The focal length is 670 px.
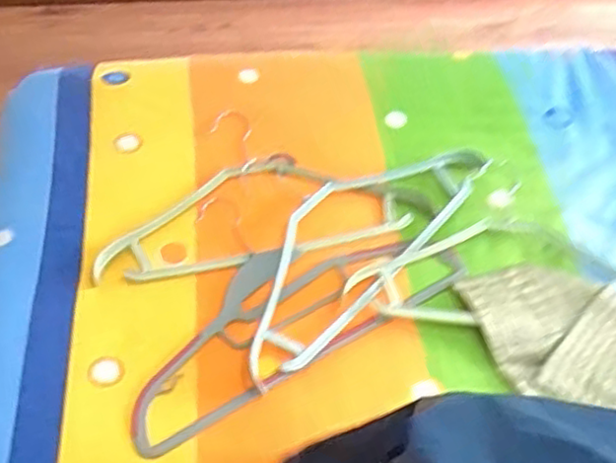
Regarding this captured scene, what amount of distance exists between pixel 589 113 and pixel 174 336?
2.043ft

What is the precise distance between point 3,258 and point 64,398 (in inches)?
6.94

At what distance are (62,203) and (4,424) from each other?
250 mm

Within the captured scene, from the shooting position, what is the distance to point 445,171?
2.724ft

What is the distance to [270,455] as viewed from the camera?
646 mm

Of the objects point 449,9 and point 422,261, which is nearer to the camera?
point 422,261

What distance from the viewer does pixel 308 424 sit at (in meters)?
0.662

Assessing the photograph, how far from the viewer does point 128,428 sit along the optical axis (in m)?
0.644

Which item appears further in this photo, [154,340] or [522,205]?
[522,205]

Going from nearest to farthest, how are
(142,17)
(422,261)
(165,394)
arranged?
(165,394) → (422,261) → (142,17)

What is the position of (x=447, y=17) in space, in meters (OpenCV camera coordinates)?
(0.375, -0.578, 1.815)

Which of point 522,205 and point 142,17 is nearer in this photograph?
point 522,205

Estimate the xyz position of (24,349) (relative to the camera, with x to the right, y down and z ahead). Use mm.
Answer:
(-295, 123, 676)

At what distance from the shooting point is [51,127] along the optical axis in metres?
0.848

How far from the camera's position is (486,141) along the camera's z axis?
86.6 centimetres

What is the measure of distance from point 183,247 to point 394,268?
9.38 inches

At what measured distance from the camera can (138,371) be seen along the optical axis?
0.675 meters

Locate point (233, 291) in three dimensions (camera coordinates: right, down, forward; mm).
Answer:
(-82, 65, 720)

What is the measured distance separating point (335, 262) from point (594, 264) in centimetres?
30.0

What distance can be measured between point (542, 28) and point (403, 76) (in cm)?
108.3

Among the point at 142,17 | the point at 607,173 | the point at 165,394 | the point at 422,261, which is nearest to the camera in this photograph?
the point at 165,394

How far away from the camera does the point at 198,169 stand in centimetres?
84.5

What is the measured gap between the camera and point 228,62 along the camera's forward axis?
908mm
